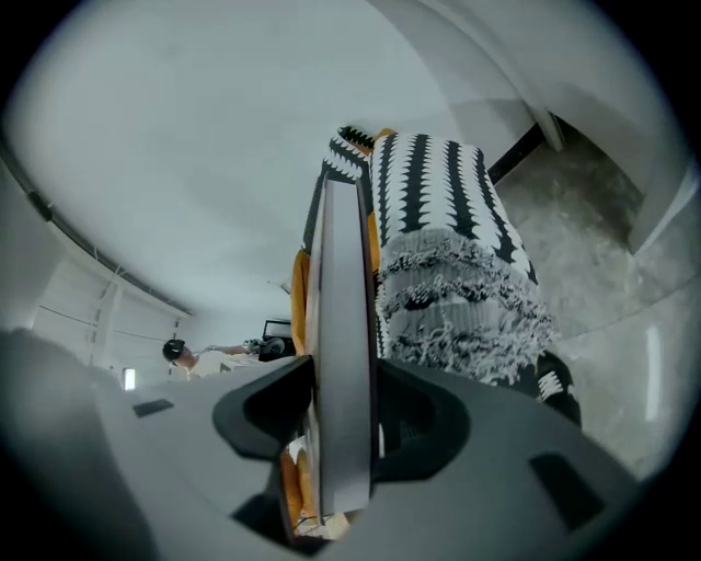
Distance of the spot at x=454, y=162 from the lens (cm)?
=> Around 21.8cm
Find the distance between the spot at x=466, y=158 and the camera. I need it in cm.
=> Around 22.5cm
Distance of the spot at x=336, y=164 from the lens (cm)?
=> Around 40.5cm
